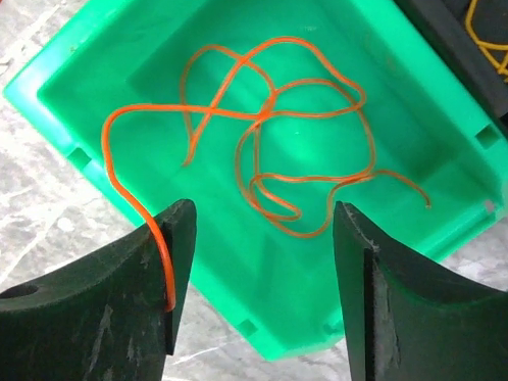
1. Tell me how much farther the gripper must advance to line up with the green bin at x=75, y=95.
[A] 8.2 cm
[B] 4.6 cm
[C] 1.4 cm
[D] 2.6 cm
B
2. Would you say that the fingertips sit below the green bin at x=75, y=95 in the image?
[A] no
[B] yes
B
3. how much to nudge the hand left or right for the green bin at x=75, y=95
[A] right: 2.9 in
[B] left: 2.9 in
B
